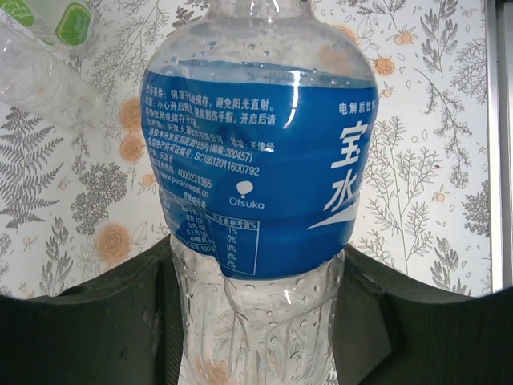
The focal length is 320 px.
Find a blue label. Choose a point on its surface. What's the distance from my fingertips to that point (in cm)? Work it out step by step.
Where the fingertips would meet: pixel (256, 232), depth ≈ 14.9 cm
Blue label: pixel (259, 164), depth ≈ 6.2 cm
Forward = object depth − fingertip depth = 6.2 − 14.9 = -8.7 cm
Right of the fingertips ≈ 0.0 cm
Down from the fingertips ≈ -2.5 cm
Distance = √(forward² + right² + down²) = √((-8.7)² + 0.0² + (-2.5)²) = 9.1 cm
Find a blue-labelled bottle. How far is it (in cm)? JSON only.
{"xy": [259, 95], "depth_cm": 5.8}
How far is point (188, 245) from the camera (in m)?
0.085
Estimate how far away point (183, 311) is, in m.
0.107
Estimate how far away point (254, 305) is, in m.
0.082
